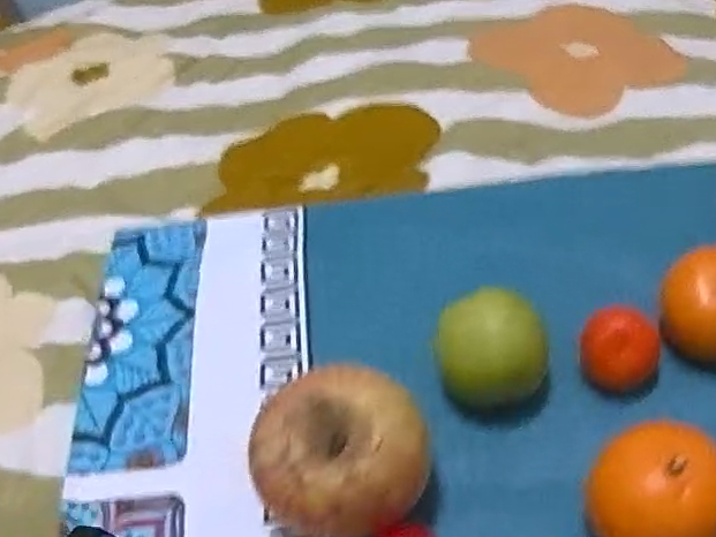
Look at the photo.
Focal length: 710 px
Prompt: For someone facing the camera, would it be right to tell them the green round fruit at (491, 337) is on their right compared to the small orange fruit at (657, 488)?
Response: Yes

Prompt: Which direction, right or left, would you tug the green round fruit at (491, 337) to get it nearer the middle of the image?
Response: Left

